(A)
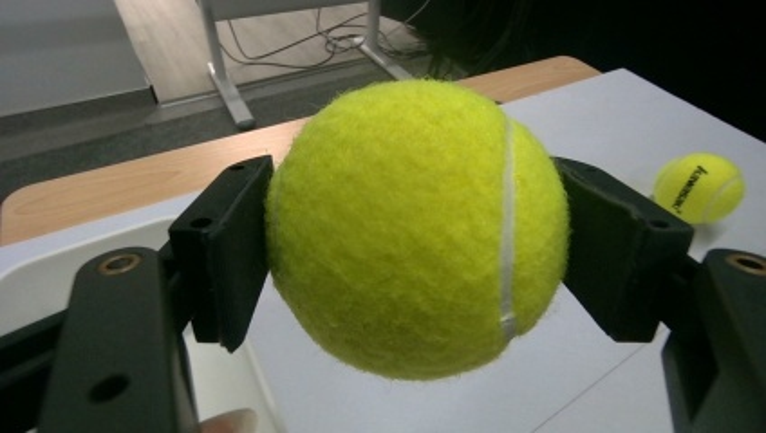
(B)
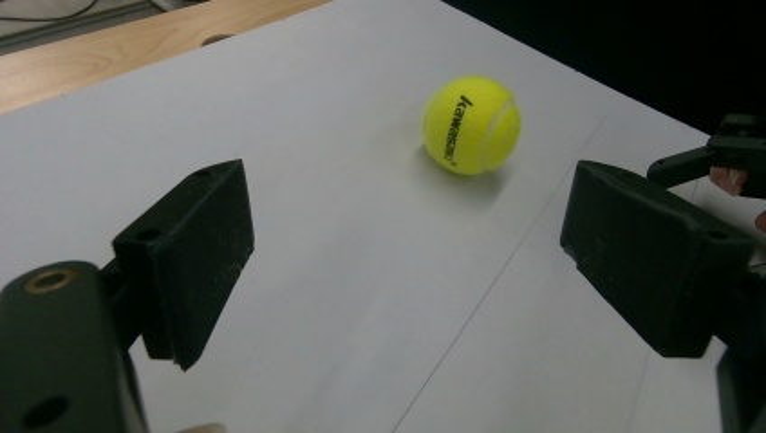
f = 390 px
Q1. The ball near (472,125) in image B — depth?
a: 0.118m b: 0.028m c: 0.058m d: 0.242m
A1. d: 0.242m

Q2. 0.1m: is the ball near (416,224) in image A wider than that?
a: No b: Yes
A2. a: No

